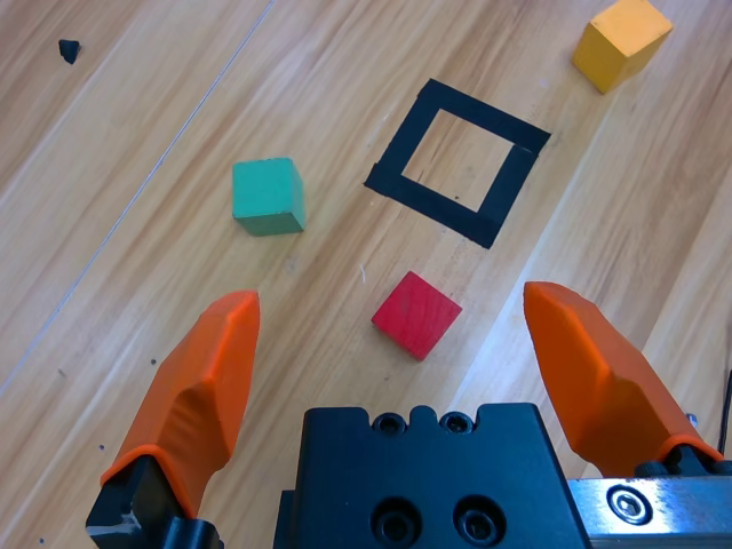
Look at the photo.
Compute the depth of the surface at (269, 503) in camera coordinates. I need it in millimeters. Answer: 295 millimeters.
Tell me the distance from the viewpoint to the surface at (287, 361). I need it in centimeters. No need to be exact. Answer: 31 centimeters.
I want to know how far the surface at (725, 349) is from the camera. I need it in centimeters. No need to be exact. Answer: 29 centimeters.
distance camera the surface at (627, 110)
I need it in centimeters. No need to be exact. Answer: 33 centimeters.
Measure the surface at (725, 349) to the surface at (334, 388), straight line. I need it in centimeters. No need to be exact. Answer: 26 centimeters.
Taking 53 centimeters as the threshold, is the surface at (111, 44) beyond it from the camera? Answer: No.
